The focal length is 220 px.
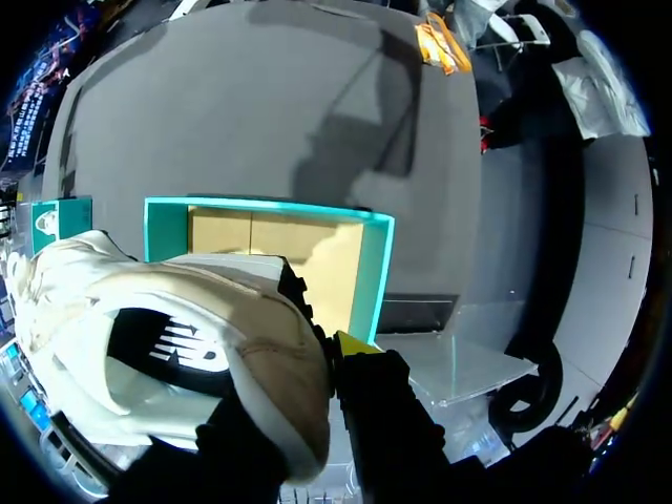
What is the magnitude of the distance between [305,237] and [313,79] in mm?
336

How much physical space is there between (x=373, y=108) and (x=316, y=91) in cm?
12.0

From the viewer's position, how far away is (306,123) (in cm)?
38.0

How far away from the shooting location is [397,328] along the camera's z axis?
474mm

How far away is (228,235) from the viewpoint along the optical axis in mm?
406

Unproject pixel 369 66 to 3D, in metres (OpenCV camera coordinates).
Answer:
(0.091, -0.403, 0.359)

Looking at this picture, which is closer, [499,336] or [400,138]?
[400,138]

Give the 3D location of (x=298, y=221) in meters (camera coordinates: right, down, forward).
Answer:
(-0.054, -0.054, 0.412)

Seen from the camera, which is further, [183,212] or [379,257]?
[183,212]

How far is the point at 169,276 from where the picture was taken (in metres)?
0.086

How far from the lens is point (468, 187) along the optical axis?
1.390 feet

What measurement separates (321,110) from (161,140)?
371mm

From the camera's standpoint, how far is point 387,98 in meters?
0.377

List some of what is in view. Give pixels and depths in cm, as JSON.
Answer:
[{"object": "pale shoe", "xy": [211, 315], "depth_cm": 7.8}]

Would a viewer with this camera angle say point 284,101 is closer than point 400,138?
Yes

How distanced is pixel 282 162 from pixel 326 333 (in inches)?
14.21

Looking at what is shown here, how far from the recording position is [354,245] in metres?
0.428

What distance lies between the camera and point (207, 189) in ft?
1.276
